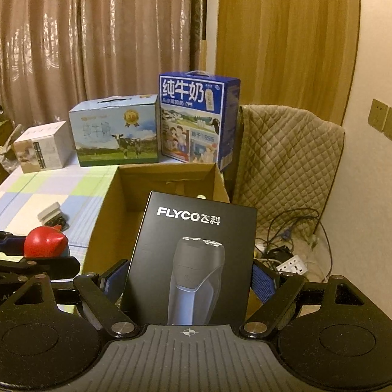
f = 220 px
nearer to lens (the surface at column 22, row 178 / the surface at column 213, row 202): the surface at column 213, row 202
nearer to lens (the surface at column 240, row 102 / the black shaver carton @ column 195, row 256): the black shaver carton @ column 195, row 256
nearer to lens (the surface at column 75, row 119 / the surface at column 207, row 250): the surface at column 207, row 250
the surface at column 62, row 71 depth estimate: 1268 mm
